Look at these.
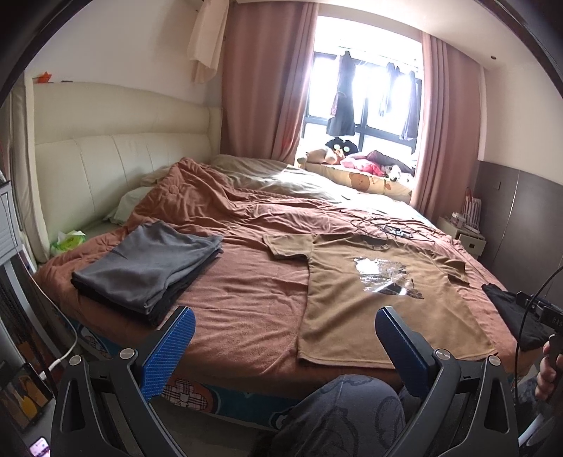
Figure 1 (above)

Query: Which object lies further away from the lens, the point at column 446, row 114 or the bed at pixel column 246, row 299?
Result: That's the point at column 446, row 114.
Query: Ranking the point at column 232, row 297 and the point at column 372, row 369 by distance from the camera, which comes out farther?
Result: The point at column 232, row 297.
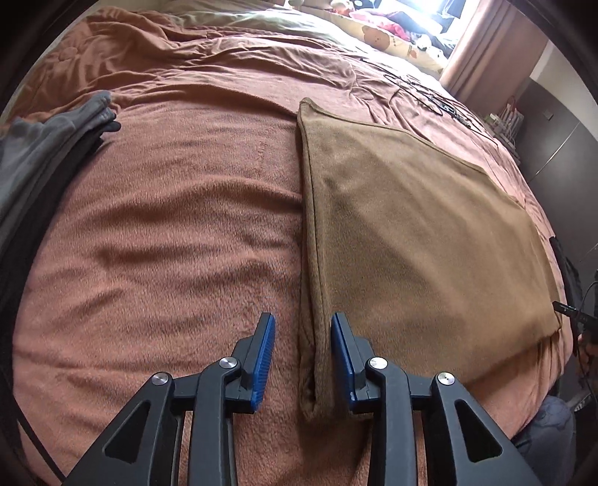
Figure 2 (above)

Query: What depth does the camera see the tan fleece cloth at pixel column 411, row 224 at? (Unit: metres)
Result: Maybe 0.185 meters.
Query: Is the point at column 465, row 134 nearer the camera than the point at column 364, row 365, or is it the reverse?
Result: It looks like the point at column 364, row 365 is nearer.
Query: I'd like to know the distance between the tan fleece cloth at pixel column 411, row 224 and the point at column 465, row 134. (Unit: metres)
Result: Roughly 0.544 meters.
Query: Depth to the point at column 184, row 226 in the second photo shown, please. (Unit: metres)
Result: That's 0.143 meters.
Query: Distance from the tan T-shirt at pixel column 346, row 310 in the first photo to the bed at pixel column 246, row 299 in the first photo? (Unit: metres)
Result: That's roughly 0.222 meters.
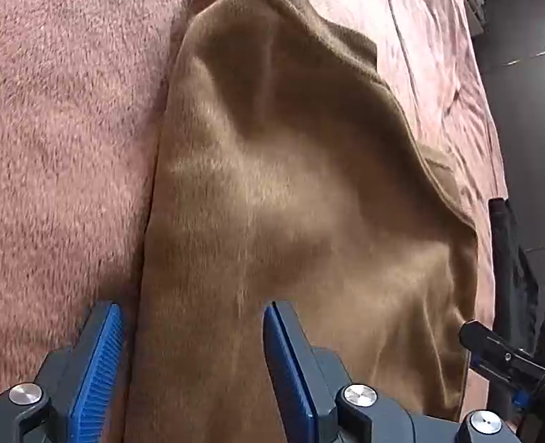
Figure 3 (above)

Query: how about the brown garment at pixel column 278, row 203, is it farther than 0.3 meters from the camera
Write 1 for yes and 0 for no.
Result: 0
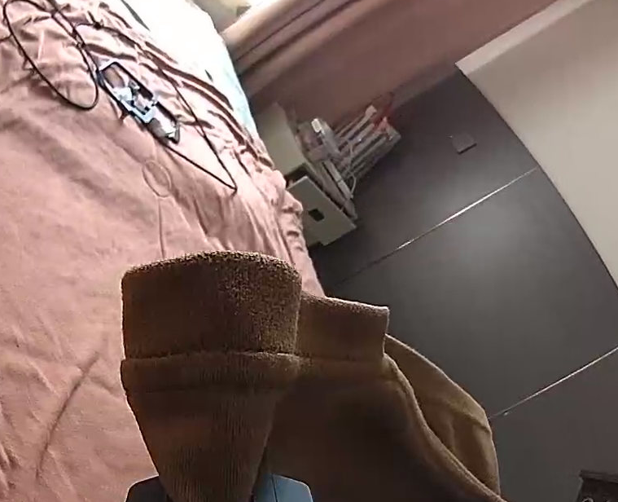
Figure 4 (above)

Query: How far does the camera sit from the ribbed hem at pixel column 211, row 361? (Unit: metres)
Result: The camera is 0.091 meters from the ribbed hem at pixel column 211, row 361.
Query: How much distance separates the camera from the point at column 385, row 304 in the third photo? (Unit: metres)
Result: I'd estimate 0.202 meters.
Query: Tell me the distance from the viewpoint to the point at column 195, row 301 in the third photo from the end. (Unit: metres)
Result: 0.121 meters.
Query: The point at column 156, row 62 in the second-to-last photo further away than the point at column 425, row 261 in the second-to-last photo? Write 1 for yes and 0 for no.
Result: 0
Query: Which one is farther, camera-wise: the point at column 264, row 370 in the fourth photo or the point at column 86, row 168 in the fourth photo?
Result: The point at column 86, row 168 in the fourth photo is the farther one.
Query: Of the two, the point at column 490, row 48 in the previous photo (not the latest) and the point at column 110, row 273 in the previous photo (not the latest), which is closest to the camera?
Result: The point at column 110, row 273 in the previous photo (not the latest) is nearer the lens.
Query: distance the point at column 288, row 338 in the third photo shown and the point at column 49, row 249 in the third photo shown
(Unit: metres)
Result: My estimate is 0.064 meters.
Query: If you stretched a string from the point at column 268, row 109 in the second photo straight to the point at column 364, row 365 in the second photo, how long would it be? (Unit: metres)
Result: They're about 0.283 meters apart.
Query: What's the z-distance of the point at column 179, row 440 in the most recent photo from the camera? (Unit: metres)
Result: Close to 0.088 meters.
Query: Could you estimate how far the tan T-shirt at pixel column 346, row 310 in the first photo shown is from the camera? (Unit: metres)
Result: It's roughly 0.447 meters from the lens.
